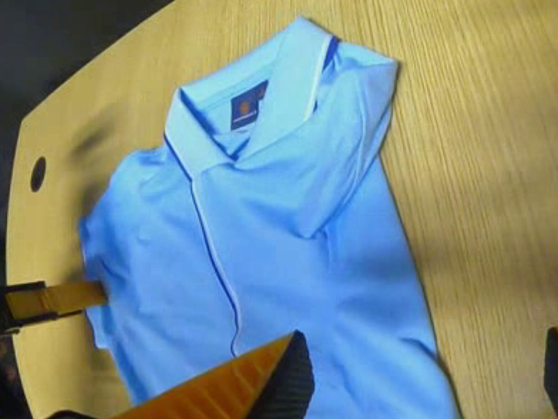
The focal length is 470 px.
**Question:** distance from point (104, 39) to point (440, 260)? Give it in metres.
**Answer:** 0.526 m

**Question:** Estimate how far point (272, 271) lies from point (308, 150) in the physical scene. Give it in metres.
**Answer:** 0.090 m

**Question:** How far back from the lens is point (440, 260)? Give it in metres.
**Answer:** 0.232 m

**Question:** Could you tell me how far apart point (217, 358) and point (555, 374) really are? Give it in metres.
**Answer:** 0.247 m

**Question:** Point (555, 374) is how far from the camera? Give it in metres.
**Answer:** 0.119 m

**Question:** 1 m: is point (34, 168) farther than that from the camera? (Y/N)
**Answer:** N

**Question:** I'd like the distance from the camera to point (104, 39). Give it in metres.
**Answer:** 0.538 m

